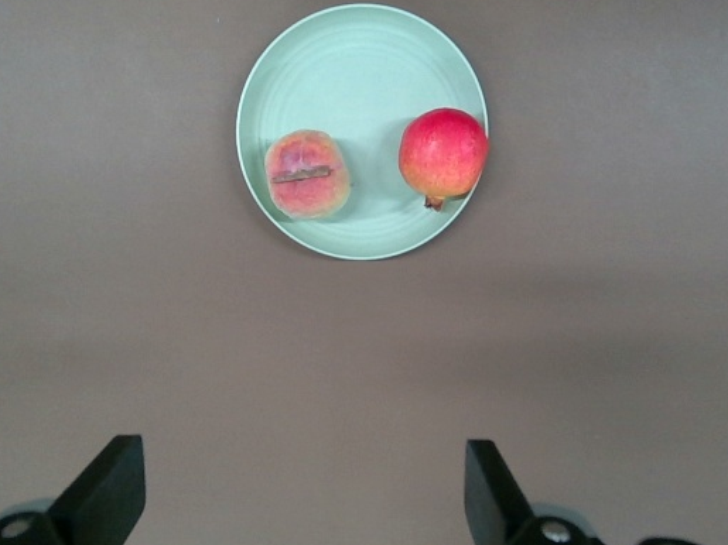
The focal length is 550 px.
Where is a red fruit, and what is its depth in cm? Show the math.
Position in the image: (444, 147)
Edge pixels: (407, 183), (479, 124)
Size in pixels = sqrt((479 - 407)^2 + (183 - 124)^2) = 93 px
True size: about 7.7 cm
Distance = focal length * true size / size in pixels = 550 * 7.7 / 93 = 45.5 cm
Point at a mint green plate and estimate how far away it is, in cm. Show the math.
Position in the image: (352, 72)
Edge pixels: (326, 253), (392, 9)
Size in pixels = sqrt((392 - 326)^2 + (253 - 9)^2) = 253 px
True size: about 22.5 cm
Distance = focal length * true size / size in pixels = 550 * 22.5 / 253 = 48.9 cm
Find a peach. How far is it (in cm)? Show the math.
Position in the image: (308, 178)
Edge pixels: (300, 130), (315, 217)
Size in pixels = sqrt((315 - 300)^2 + (217 - 130)^2) = 88 px
True size: about 7.3 cm
Distance = focal length * true size / size in pixels = 550 * 7.3 / 88 = 45.6 cm
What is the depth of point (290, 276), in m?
0.534
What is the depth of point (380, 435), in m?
0.557
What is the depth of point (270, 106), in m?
0.502
